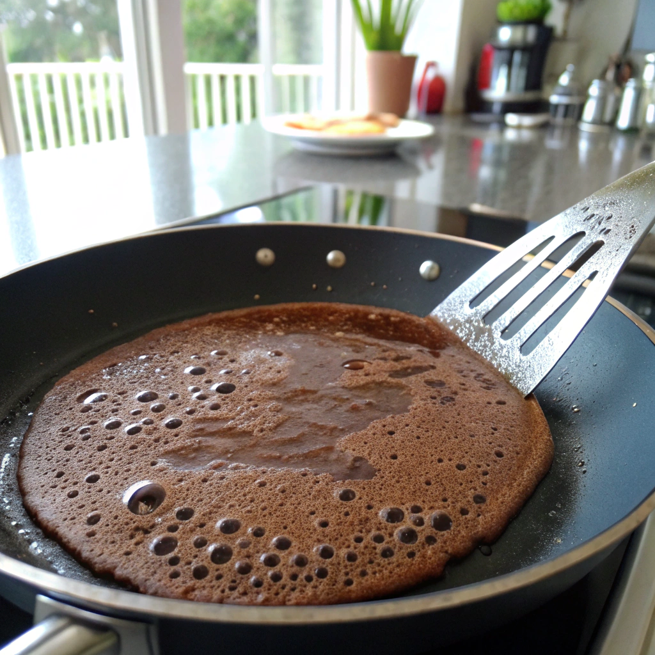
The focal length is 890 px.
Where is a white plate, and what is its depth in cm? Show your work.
Location: (344, 140)
Edges: (264, 128), (432, 135)
Span in pixels = √((432 − 264)² + (135 − 128)²) = 168 px
Actual span ≈ 27.8 cm
Distance = focal length × actual span ÷ span in pixels = 890 × 27.8 ÷ 168 = 147.3 cm
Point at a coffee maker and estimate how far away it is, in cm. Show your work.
Location: (513, 70)
Edges: (499, 115), (528, 23)
Span in pixels = √((528 − 499)² + (115 − 23)²) = 96 px
Actual span ≈ 21.2 cm
Distance = focal length × actual span ÷ span in pixels = 890 × 21.2 ÷ 96 = 196.5 cm
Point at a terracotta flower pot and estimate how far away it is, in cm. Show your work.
Location: (389, 80)
Edges: (387, 50), (392, 112)
Span in pixels = √((392 − 387)² + (112 − 50)²) = 62 px
Actual span ≈ 12.5 cm
Distance = focal length × actual span ÷ span in pixels = 890 × 12.5 ÷ 62 = 179.4 cm
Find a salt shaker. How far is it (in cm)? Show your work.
Location: (566, 99)
Edges: (563, 125), (570, 63)
Span in pixels = √((570 − 563)² + (125 − 63)²) = 62 px
Actual span ≈ 13.1 cm
Distance = focal length × actual span ÷ span in pixels = 890 × 13.1 ÷ 62 = 188.0 cm
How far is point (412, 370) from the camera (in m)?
1.011
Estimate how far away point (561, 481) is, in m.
0.930
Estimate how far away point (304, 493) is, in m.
0.906
